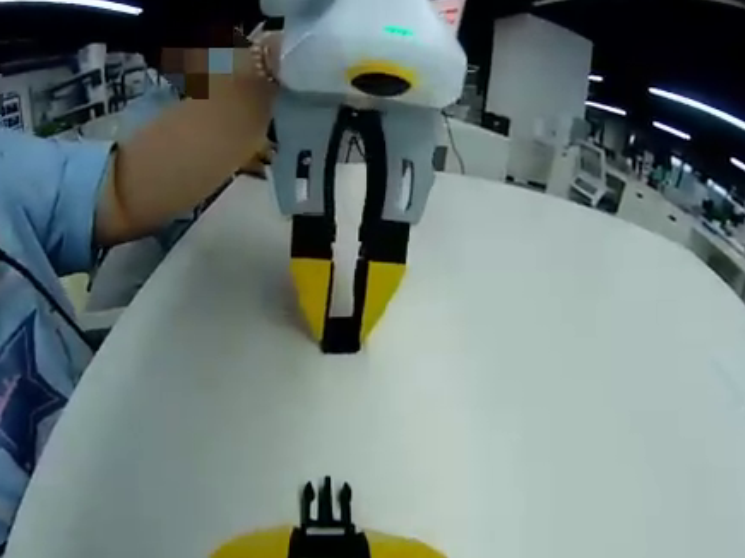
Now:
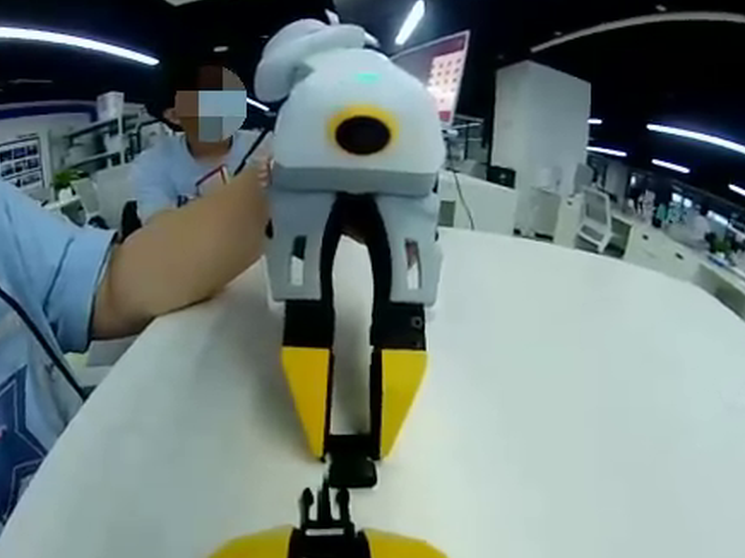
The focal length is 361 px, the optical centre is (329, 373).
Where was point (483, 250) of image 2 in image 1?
[474, 194]
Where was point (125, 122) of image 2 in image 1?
[108, 71]
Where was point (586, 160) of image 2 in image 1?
[584, 114]
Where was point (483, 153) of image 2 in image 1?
[478, 99]
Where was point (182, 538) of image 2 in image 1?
[202, 457]
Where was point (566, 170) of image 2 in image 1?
[562, 122]
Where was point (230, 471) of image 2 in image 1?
[243, 394]
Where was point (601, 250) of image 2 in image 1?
[595, 204]
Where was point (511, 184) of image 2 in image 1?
[505, 131]
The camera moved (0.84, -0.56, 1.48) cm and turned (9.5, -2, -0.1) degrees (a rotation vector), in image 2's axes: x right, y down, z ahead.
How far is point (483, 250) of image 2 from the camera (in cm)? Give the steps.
Same point in image 1: (474, 194)
Lens distortion: too large to triangulate
Depth by eye: about 45.2 cm
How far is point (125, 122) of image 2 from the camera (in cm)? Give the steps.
Same point in image 1: (108, 71)
Lens distortion: too large to triangulate
Depth by eye: about 301.8 cm
